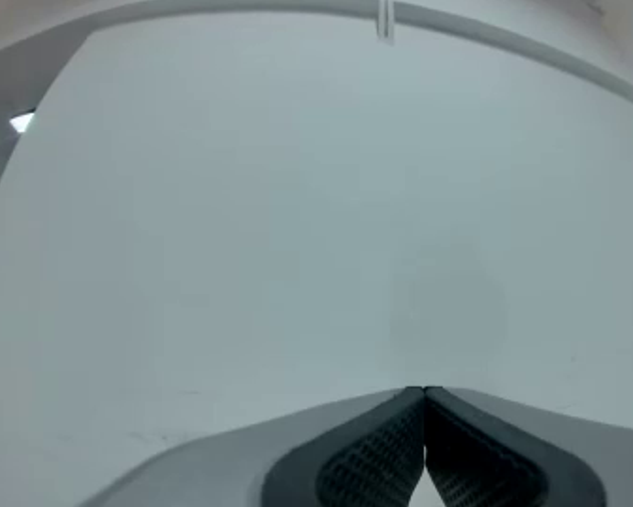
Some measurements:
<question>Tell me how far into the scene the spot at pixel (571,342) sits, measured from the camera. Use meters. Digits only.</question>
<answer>0.400</answer>
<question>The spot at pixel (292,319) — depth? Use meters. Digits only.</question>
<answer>0.468</answer>
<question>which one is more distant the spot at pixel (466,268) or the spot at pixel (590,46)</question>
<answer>spot at pixel (590,46)</answer>
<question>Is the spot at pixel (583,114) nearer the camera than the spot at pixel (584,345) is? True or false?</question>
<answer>false</answer>
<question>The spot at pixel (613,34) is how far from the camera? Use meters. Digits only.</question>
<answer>0.821</answer>
